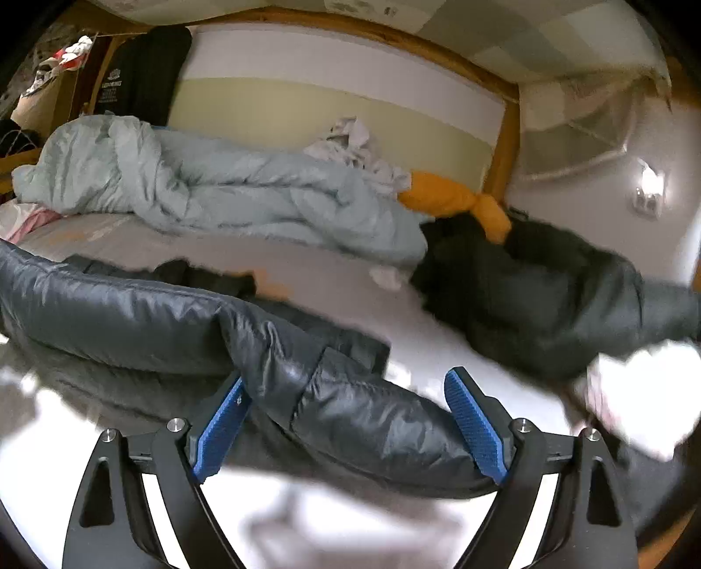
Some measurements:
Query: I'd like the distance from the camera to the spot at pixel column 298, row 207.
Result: 70.0 cm
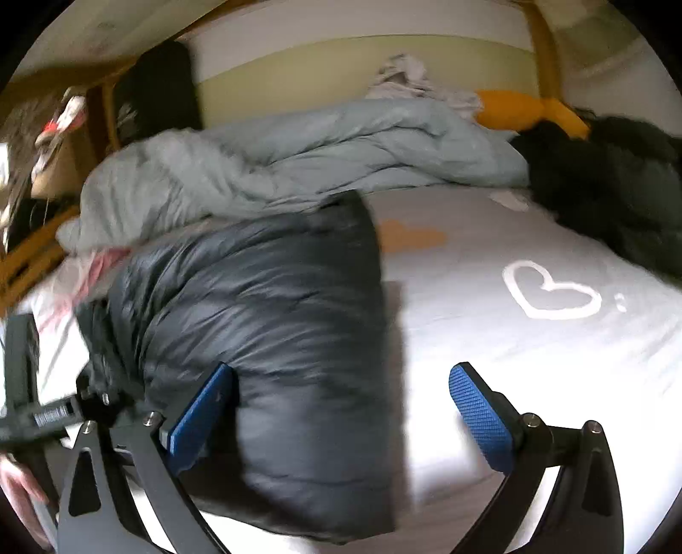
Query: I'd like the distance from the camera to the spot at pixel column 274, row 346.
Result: 11.5 cm
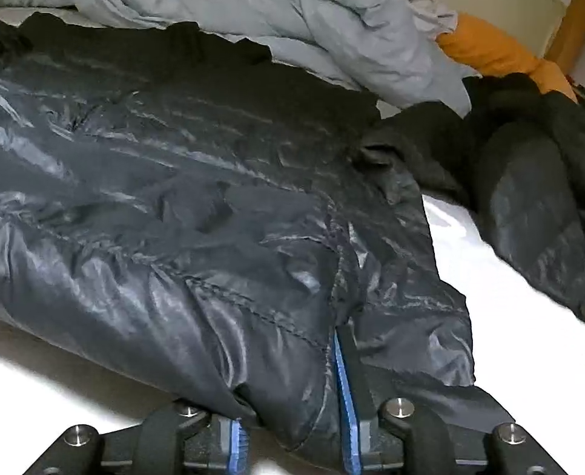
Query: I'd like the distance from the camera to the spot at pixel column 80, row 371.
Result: 12.6 cm
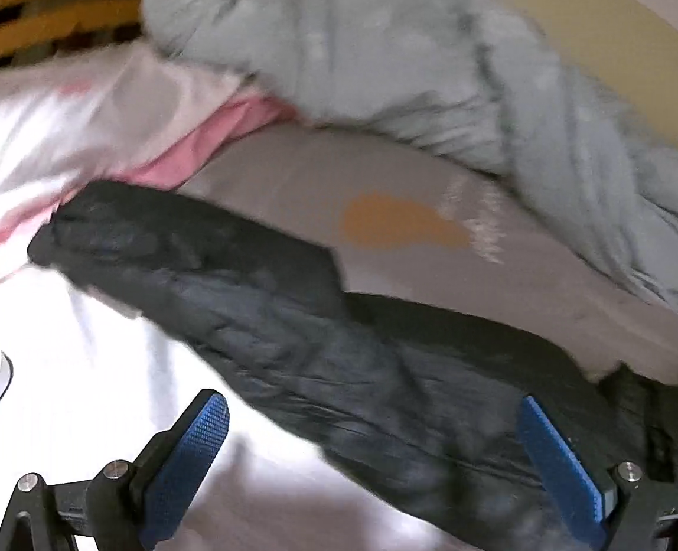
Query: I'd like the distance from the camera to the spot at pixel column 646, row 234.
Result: 37.0 cm
